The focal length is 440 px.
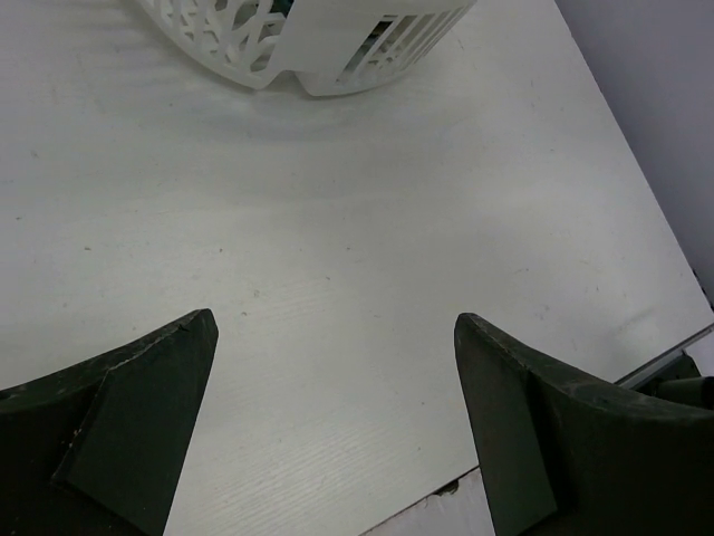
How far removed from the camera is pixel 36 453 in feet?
0.221

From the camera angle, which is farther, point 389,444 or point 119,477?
point 389,444

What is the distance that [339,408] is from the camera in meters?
0.357

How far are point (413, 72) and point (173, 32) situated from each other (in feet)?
0.909

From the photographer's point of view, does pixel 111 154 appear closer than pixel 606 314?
Yes

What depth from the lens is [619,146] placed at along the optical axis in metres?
0.673

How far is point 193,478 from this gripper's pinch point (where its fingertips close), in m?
0.219

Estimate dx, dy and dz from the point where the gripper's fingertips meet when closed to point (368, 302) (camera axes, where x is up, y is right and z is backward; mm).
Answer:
(-10, 24, -250)

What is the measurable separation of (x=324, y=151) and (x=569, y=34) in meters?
0.558

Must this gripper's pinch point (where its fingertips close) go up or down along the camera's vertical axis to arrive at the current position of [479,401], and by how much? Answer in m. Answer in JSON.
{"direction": "down", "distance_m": 0.019}

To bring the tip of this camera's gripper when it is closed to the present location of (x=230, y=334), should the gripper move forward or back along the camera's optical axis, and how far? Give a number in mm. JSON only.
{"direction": "forward", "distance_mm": 189}

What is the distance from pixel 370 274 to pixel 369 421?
0.130 metres

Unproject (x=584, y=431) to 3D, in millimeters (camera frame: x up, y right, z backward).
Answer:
(-24, 36, -67)

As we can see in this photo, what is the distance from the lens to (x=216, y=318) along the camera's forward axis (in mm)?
338

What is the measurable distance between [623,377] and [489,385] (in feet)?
1.651

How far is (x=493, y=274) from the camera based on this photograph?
0.475 metres

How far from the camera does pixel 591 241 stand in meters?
0.567

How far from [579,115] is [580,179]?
12.0 centimetres

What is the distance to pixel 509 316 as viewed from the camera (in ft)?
1.529

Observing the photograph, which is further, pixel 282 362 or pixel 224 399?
pixel 282 362

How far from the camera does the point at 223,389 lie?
32.4 centimetres

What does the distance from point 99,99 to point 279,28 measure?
0.516ft

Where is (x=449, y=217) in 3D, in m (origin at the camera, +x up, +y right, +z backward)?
(0.059, 0.108, -0.473)

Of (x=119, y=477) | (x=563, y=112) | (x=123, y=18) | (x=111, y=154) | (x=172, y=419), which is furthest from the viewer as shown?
(x=563, y=112)

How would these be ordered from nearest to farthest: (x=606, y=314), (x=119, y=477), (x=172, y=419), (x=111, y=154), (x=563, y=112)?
1. (x=119, y=477)
2. (x=172, y=419)
3. (x=111, y=154)
4. (x=606, y=314)
5. (x=563, y=112)

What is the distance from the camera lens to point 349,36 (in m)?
0.350

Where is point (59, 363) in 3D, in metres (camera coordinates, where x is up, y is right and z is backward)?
(-0.059, -0.188, -0.282)
